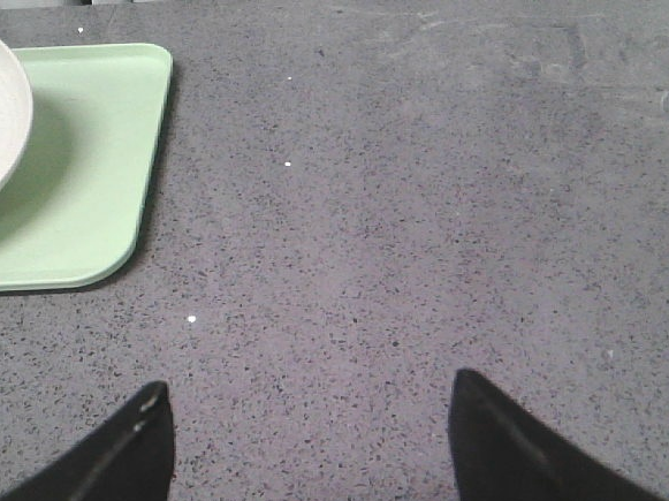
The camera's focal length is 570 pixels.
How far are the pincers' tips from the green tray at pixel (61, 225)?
31.1 centimeters
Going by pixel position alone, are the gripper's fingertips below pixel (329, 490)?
no
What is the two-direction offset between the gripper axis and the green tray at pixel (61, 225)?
16.6 centimeters to the left, 3.7 centimeters down
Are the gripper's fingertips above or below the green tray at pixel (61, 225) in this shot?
below
